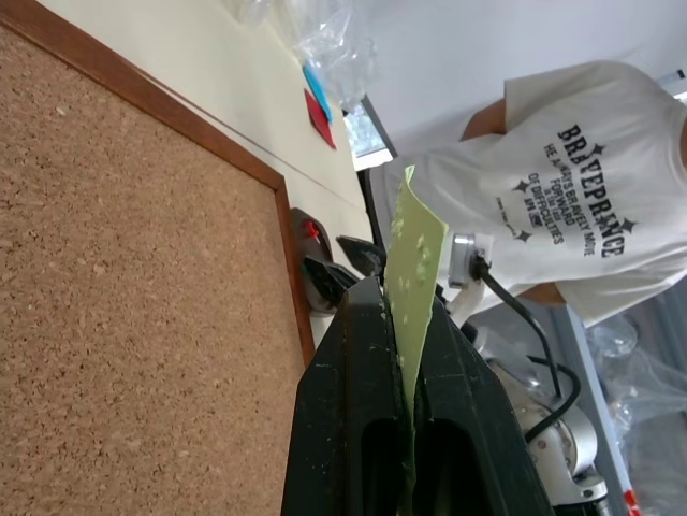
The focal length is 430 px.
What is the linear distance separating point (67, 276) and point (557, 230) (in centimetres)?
76.4

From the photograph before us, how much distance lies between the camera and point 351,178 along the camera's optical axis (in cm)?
64.8

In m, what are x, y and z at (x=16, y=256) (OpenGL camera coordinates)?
(-0.100, 0.001, -0.128)

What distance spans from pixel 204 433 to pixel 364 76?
0.505 m

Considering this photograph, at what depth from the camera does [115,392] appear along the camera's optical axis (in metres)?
0.149

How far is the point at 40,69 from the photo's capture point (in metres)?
0.152

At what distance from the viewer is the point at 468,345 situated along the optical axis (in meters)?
0.070

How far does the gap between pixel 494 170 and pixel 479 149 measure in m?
0.058

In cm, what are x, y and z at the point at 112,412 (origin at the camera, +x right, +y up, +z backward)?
(-8.1, -5.3, -14.6)

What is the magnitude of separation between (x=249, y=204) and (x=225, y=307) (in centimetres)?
8.4

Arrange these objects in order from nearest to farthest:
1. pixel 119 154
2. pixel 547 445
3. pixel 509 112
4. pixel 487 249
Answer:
1. pixel 119 154
2. pixel 547 445
3. pixel 487 249
4. pixel 509 112

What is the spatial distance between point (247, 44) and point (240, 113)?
96 millimetres

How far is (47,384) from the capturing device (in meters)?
0.128

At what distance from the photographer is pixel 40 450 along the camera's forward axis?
4.78 inches

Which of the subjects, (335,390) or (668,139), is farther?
(668,139)

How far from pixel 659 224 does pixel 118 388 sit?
83.0 cm

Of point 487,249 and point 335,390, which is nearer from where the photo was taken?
point 335,390

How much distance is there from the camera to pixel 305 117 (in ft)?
1.600

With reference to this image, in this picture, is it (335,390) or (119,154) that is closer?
(335,390)

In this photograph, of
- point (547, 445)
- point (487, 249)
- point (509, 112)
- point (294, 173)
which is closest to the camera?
point (547, 445)

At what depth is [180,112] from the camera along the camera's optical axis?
0.745 feet

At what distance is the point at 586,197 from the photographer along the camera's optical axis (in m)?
0.711

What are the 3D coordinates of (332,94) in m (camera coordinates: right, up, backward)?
(-0.014, 0.209, -0.528)
